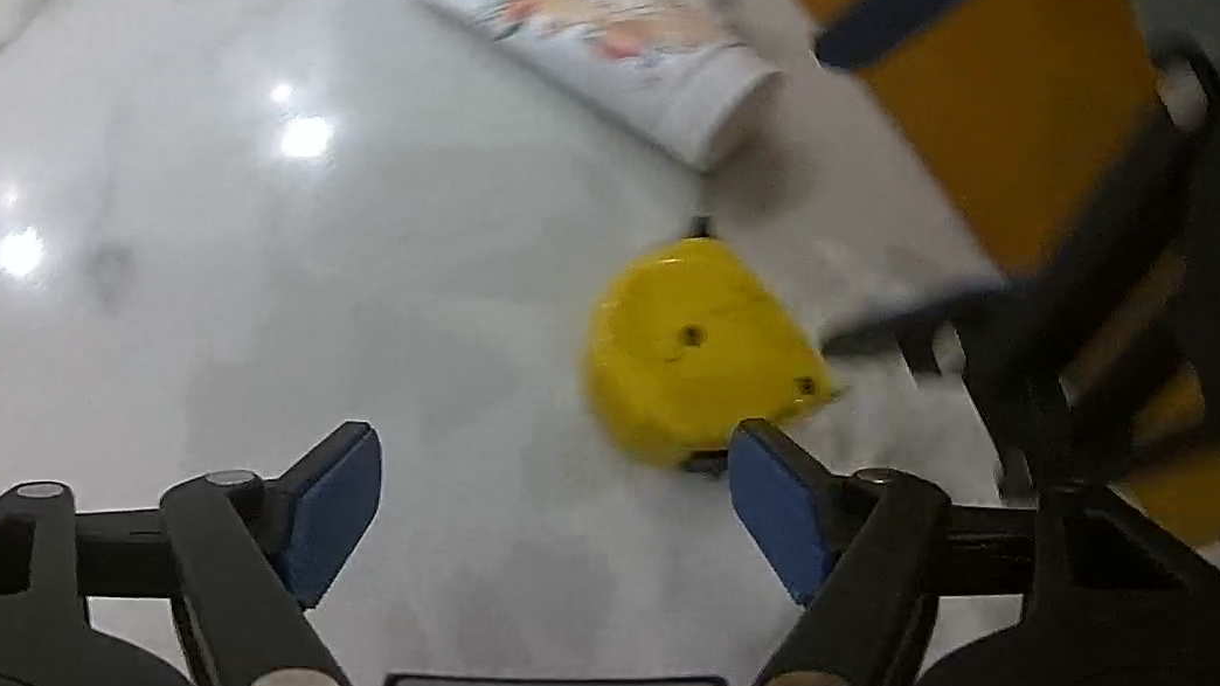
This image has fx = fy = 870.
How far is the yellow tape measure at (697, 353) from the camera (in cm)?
20.0
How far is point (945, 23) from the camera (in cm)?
23.4
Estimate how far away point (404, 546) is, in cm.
18.2
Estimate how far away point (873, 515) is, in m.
0.09
